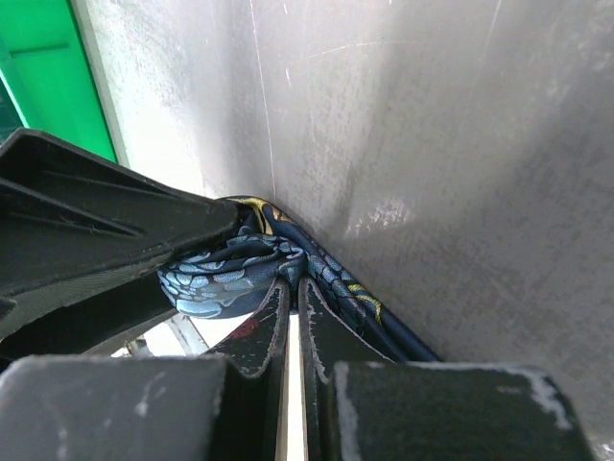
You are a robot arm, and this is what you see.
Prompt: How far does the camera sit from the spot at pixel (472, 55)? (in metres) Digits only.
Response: 0.070

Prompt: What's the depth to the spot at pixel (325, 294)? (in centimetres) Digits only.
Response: 13.4

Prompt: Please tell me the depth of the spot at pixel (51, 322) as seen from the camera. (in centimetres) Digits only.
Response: 13.9

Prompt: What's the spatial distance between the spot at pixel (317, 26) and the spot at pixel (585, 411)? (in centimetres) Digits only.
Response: 11.0

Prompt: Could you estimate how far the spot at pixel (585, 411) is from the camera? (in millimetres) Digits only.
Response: 80

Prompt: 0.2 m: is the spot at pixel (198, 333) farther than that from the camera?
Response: yep

